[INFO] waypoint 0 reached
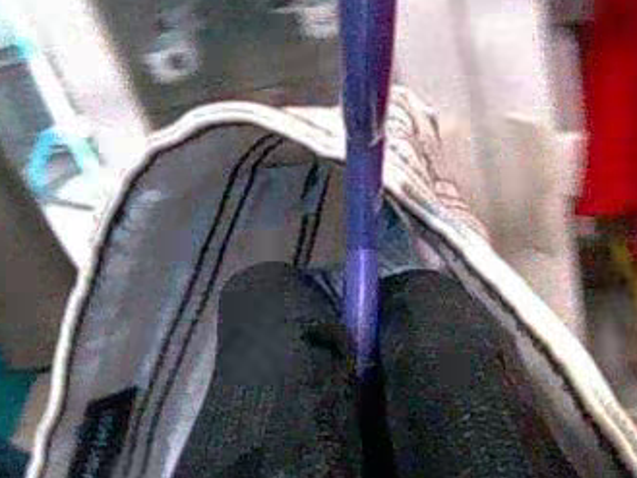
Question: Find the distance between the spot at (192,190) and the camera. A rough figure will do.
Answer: The spot at (192,190) sits about 126 mm away.

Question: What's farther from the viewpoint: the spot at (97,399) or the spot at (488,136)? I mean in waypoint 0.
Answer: Looks like the spot at (488,136).

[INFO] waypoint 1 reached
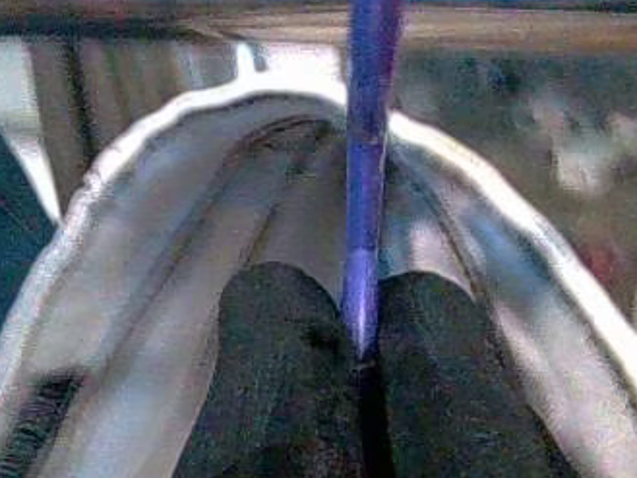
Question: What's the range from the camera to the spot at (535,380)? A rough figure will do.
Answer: I'd say 93 mm.

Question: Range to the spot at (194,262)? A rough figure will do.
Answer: Somewhere near 125 mm.

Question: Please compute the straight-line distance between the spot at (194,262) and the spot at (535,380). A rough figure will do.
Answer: Just about 57 mm.

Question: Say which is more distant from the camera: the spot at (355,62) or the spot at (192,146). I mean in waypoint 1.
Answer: Probably the spot at (192,146).

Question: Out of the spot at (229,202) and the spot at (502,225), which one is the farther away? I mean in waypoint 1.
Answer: The spot at (229,202), I'd say.

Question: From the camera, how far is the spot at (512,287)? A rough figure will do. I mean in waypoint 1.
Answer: Estimated at 96 mm.

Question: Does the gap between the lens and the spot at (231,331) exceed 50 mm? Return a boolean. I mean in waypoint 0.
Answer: True

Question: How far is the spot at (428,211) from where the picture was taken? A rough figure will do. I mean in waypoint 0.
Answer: Its depth is about 96 mm.

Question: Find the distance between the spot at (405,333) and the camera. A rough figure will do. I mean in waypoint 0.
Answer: Maybe 78 mm.

